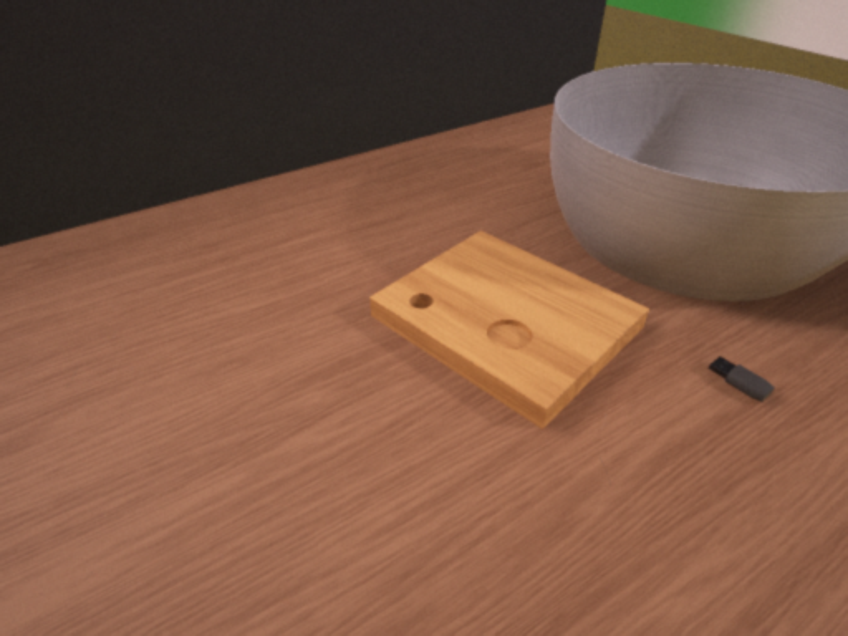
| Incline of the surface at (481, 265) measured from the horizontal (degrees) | 0 |
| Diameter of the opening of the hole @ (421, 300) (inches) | 0.7 |
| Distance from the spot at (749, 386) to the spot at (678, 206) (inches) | 4.7 |
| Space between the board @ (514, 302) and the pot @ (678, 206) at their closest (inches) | 1.3 |
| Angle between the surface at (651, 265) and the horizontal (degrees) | 66 |
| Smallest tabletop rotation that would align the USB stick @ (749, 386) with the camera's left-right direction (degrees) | 52 |
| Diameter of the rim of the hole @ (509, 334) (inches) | 1.2 |
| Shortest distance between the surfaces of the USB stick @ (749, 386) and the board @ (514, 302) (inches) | 1.9 |
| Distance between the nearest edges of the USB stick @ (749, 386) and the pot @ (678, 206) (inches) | 2.3 |
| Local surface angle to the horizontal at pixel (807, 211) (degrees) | 89 |
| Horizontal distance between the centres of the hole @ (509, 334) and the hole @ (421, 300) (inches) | 2.6 |
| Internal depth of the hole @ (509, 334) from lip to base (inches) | 0.2 |
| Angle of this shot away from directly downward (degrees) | 50 |
